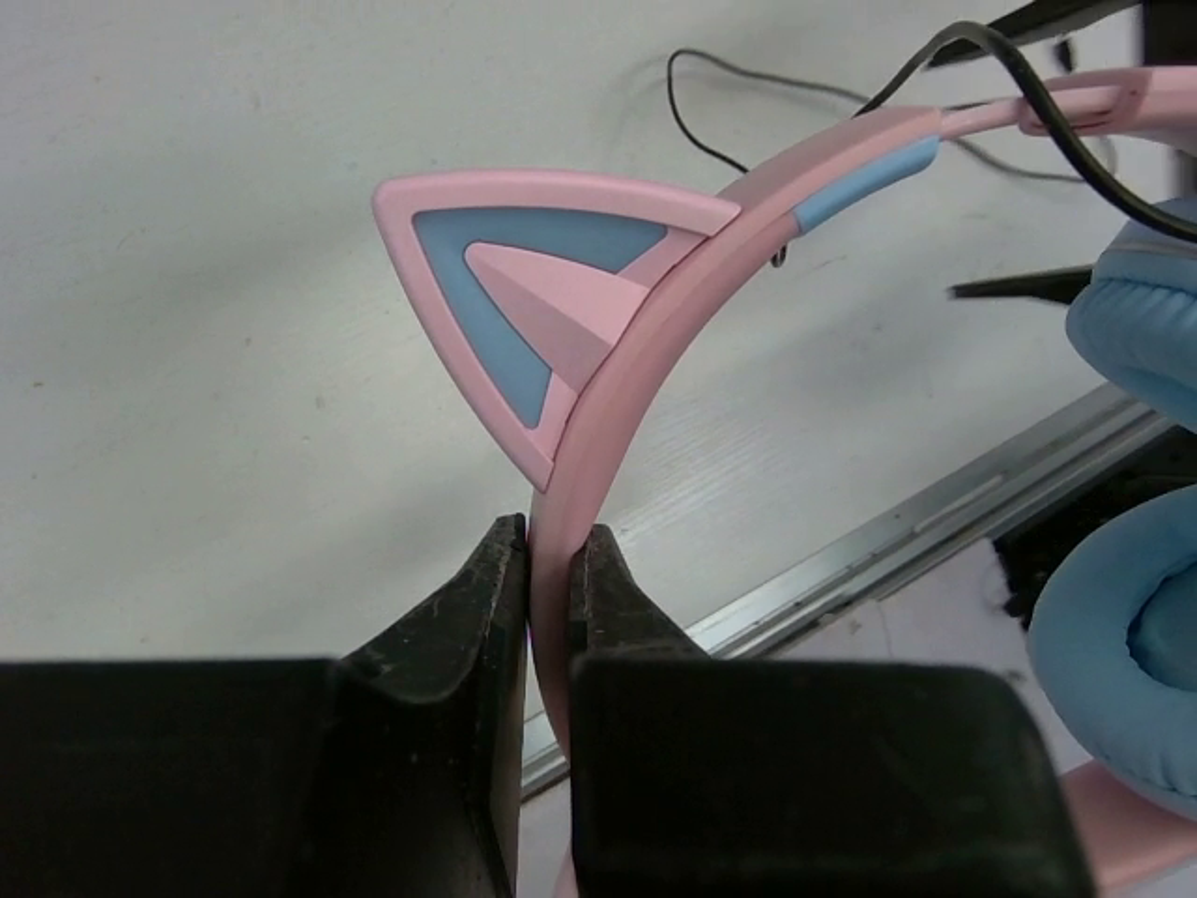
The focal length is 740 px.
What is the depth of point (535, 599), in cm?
12.4
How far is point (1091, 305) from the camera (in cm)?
14.2
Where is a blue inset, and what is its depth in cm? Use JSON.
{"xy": [908, 159], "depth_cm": 10.6}
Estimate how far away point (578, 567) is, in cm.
11.5
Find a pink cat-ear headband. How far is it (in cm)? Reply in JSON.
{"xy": [563, 289], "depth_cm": 11.0}
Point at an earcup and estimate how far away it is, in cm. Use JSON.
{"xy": [1115, 612], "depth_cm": 16.5}
